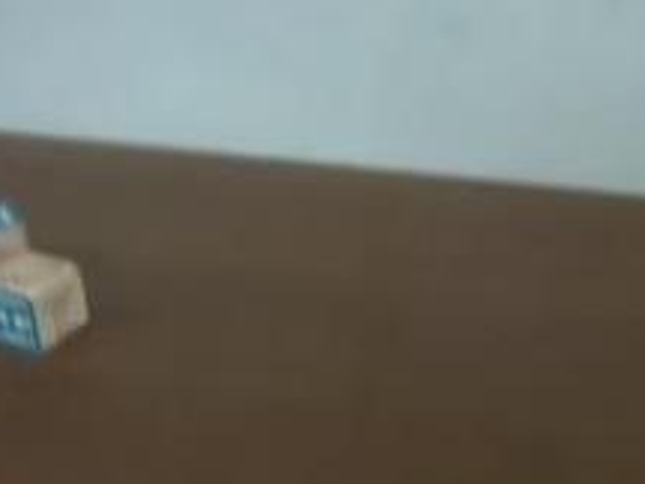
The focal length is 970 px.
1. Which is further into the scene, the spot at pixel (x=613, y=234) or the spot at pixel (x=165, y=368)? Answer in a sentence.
Between the spot at pixel (x=613, y=234) and the spot at pixel (x=165, y=368), the more distant from the lens is the spot at pixel (x=613, y=234).
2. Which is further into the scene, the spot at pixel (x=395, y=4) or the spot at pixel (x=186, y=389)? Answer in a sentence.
Between the spot at pixel (x=395, y=4) and the spot at pixel (x=186, y=389), the more distant from the lens is the spot at pixel (x=395, y=4).
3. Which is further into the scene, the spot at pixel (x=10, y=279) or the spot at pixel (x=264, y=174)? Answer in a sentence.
Between the spot at pixel (x=10, y=279) and the spot at pixel (x=264, y=174), the more distant from the lens is the spot at pixel (x=264, y=174).
